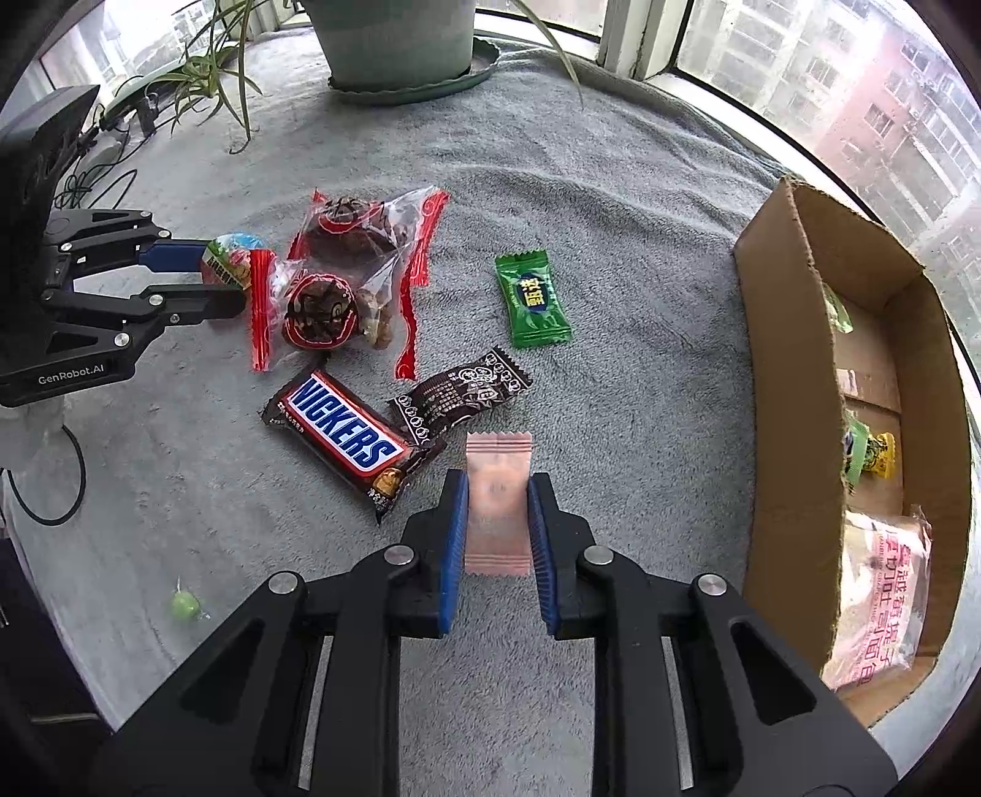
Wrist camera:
1. Tell me the x, y and z of the green candy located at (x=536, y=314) as seen from the camera, in inches, with x forward, y left, z up.
(6.1, -0.7, 1.2)
2. Using the camera axes x forward, y left, z up, what are the x, y, z coordinates of the long pink wafer packet in inches?
(4.7, -0.1, -0.9)
